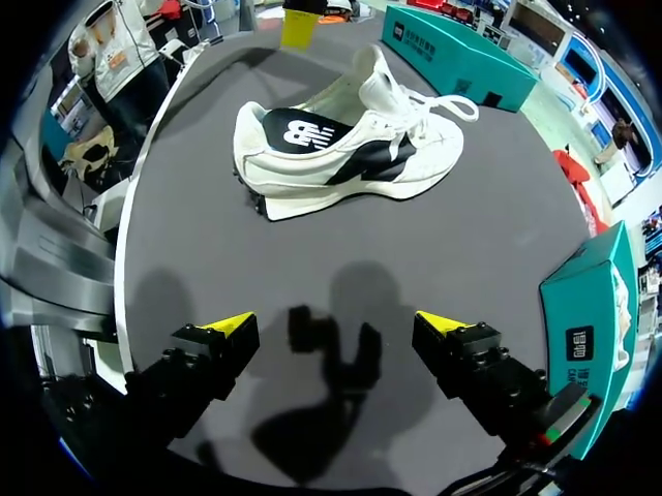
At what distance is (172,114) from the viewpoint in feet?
1.096

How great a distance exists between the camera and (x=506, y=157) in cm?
30.5

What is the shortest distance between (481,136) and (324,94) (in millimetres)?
321

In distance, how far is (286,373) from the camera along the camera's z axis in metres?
0.188

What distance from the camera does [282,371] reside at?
0.617ft

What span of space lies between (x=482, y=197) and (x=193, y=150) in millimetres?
459

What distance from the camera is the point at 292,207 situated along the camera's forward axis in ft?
0.763

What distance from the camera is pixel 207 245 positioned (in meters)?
0.233

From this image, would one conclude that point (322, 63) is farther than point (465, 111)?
Yes

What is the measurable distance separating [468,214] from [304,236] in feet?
0.704

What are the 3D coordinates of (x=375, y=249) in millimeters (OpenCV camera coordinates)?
(43, 13, 236)

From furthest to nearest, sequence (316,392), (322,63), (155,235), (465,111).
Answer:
(322,63), (465,111), (155,235), (316,392)

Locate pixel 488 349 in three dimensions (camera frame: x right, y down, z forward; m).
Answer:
(0.062, 0.046, 0.064)

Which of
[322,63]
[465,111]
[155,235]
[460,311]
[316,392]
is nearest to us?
[316,392]

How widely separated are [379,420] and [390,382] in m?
0.048

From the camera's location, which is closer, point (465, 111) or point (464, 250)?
point (464, 250)

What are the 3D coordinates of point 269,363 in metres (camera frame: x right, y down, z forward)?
(-0.068, 0.129, 0.191)

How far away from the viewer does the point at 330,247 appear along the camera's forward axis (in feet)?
0.774

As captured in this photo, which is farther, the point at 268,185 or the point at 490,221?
the point at 490,221

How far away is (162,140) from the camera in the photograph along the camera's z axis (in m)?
0.304

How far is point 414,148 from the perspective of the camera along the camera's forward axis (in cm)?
21.3

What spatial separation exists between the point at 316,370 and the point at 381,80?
0.864 ft

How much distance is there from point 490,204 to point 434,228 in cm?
11.8
